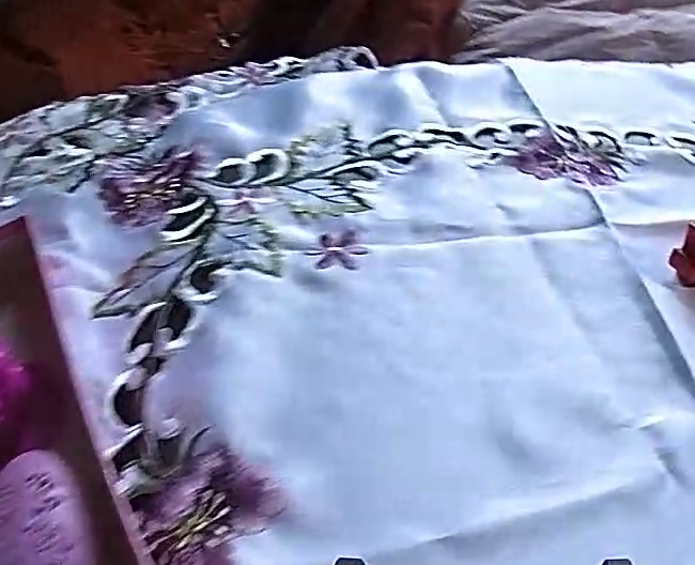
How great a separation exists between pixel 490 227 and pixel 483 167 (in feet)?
0.175

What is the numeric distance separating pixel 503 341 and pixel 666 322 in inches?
3.02

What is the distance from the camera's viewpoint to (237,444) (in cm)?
22.2

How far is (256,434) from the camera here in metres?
0.225

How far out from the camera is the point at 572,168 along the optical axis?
351 mm

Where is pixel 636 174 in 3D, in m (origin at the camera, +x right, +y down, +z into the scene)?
(0.162, -0.066, 0.349)

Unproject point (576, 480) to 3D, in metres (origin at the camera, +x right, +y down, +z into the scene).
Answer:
(0.077, 0.067, 0.206)

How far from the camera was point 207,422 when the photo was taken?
229 millimetres

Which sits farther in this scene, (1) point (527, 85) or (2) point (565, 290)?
(1) point (527, 85)

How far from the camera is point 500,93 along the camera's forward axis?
0.416 metres

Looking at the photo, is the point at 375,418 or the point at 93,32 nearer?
the point at 375,418

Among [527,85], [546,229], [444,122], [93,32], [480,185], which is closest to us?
[546,229]

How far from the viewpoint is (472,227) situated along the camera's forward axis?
0.312 meters

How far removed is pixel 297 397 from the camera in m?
0.237

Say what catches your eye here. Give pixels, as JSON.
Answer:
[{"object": "pink tray", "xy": [70, 403]}]

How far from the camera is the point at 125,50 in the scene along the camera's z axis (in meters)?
0.613

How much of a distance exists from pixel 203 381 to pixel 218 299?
4.3 cm

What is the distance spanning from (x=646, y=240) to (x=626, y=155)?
0.273ft
